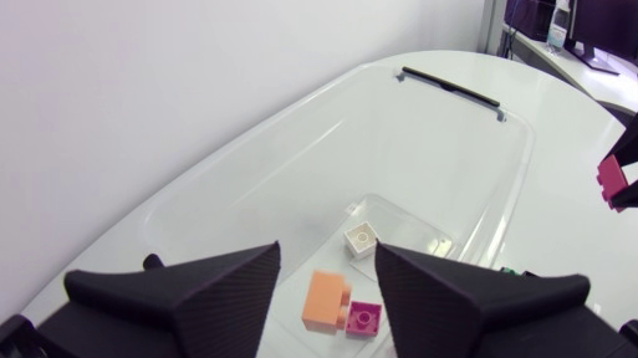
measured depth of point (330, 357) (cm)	24.5
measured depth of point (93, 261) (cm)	33.6
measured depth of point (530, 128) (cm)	19.0
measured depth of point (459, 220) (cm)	30.9
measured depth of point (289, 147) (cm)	23.9
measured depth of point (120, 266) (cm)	33.0
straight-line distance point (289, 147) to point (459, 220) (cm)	22.2
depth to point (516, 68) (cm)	65.8
